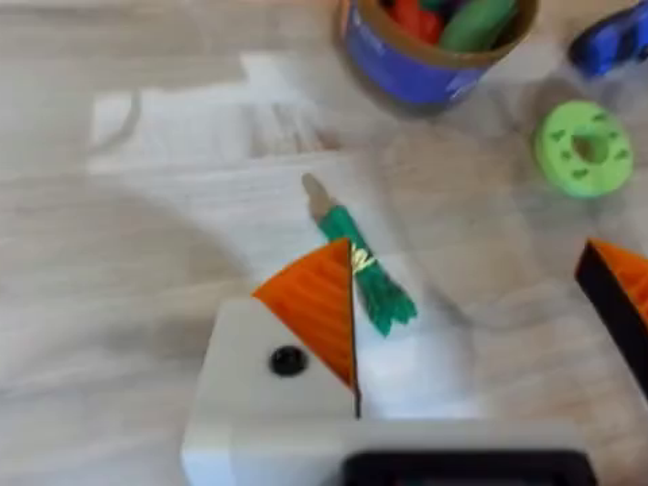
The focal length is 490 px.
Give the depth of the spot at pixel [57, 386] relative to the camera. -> 31.9 cm
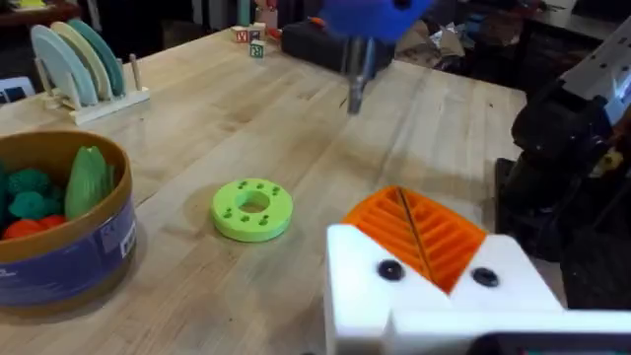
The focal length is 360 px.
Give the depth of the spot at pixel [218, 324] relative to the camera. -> 29.5 cm
